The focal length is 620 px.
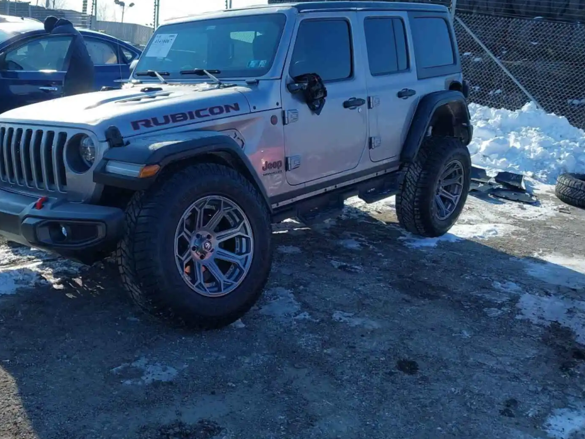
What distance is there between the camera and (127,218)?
10.9ft

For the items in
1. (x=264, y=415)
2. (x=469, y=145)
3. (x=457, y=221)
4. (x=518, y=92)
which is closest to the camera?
(x=264, y=415)

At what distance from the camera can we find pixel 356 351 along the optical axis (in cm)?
360

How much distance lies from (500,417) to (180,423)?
1.52 metres

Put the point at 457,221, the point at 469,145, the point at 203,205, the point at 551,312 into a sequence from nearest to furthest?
the point at 203,205, the point at 551,312, the point at 457,221, the point at 469,145

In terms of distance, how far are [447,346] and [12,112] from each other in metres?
3.07

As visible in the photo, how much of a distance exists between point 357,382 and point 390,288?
1.37 metres

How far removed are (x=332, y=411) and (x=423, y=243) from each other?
2926mm

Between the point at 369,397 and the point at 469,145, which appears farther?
the point at 469,145

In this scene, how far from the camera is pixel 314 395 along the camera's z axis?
3119mm

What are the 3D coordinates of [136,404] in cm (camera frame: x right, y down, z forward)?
(-74, 87, 293)

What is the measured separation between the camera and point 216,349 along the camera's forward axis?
11.4ft

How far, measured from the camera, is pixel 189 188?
3.38 metres

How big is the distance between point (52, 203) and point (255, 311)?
56.1 inches

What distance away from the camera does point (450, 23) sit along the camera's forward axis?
609 cm

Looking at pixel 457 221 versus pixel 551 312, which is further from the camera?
pixel 457 221

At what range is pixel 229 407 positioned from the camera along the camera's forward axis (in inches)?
117

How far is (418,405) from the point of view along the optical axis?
123 inches

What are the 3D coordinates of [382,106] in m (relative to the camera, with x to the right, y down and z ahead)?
(0.72, -0.92, 5.05)

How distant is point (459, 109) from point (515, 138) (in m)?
4.21

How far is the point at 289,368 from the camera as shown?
11.0 feet

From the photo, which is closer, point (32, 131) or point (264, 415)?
point (264, 415)

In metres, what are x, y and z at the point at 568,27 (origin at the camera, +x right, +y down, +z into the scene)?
(4.91, -3.42, 11.23)
